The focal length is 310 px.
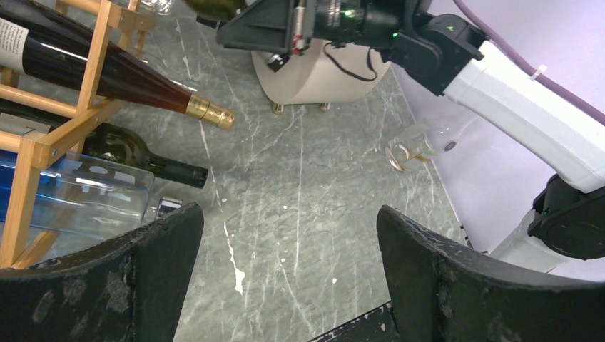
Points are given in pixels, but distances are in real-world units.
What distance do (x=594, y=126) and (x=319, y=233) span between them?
410mm

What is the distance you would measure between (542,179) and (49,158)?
2.817ft

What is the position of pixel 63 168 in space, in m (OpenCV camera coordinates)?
(-0.216, -0.004, 0.276)

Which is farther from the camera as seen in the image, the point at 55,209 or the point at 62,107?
the point at 62,107

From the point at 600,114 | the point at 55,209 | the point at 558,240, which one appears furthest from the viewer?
the point at 558,240

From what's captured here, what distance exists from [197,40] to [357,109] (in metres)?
0.394

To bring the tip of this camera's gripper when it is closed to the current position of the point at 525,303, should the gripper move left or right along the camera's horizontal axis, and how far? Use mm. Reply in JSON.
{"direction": "right", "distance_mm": 45}

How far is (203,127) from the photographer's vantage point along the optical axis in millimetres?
548

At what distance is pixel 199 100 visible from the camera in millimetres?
393

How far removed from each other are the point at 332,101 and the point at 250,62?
0.652 ft

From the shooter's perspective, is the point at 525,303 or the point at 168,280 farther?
the point at 168,280

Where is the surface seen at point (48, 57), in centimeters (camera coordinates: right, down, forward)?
(-25.9, -11.9, 31.2)

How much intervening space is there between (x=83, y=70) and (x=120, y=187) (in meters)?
0.147

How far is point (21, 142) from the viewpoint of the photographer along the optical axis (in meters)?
0.212

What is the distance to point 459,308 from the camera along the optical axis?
0.244ft

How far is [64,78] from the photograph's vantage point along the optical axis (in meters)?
0.329

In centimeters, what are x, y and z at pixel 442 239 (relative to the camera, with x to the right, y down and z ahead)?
(4.7, 2.2, 10.1)

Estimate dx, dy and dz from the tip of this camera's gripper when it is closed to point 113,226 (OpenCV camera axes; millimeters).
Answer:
(-174, 33, 142)

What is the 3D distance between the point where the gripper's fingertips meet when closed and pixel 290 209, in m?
0.423

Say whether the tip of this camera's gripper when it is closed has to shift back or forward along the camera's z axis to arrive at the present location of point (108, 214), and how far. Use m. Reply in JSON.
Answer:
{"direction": "forward", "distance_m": 0.137}

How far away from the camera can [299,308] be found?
50.5 cm

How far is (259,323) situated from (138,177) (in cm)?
29.1

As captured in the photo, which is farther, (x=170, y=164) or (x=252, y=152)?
(x=252, y=152)

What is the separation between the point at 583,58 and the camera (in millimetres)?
603

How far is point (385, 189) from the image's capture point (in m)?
0.710

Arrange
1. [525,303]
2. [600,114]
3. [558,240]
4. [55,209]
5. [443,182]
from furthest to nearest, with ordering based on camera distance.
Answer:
1. [443,182]
2. [558,240]
3. [600,114]
4. [55,209]
5. [525,303]

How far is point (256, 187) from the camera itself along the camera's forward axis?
1.814 ft
